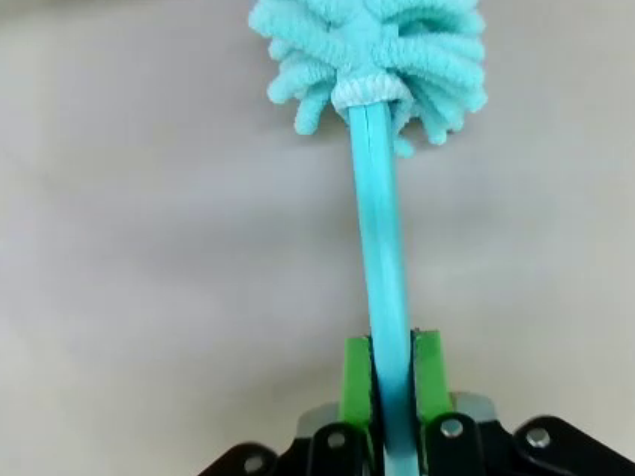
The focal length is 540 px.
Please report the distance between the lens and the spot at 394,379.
0.132 metres
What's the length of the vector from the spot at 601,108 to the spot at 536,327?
0.086 metres
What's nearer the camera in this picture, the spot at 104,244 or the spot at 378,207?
the spot at 378,207
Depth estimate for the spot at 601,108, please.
0.182 metres
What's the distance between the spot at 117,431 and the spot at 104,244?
0.074 metres
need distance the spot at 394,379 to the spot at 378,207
0.043 metres
